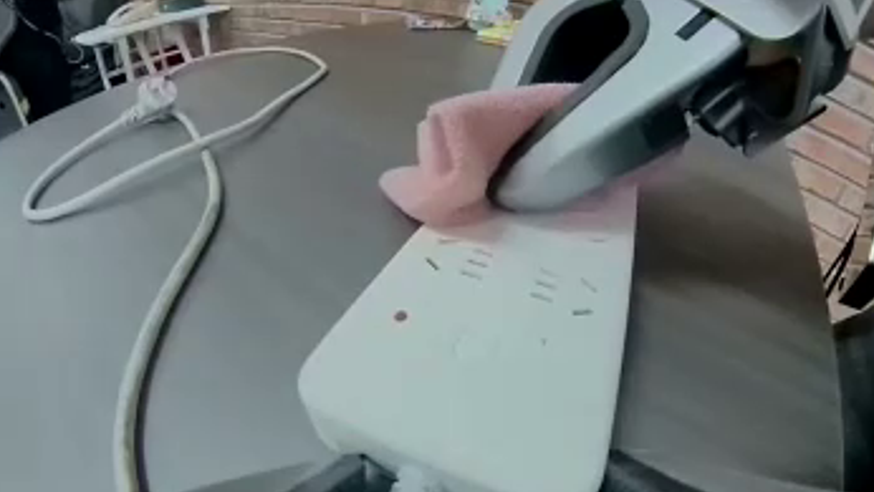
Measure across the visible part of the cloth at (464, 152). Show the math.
Physical size: about 5.9 cm
Edge pixels: (419, 220), (507, 89)
Size in pixels = sqrt((507 - 419)^2 + (220 - 89)^2) = 158 px
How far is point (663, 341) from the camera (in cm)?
15.7
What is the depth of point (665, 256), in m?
0.203
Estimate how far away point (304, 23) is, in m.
1.141
